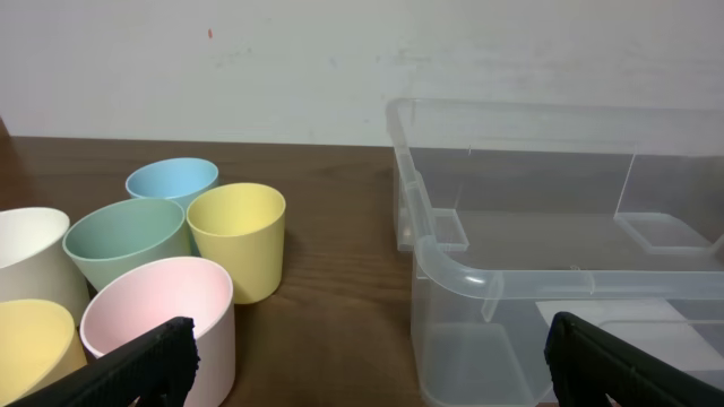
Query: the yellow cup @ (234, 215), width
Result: Close to 64 millimetres.
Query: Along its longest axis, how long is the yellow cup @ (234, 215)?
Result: Best guess, 102 millimetres.
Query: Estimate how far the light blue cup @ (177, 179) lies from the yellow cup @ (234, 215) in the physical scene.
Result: My estimate is 81 millimetres.
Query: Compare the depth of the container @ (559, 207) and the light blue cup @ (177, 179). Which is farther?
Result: That would be the container.
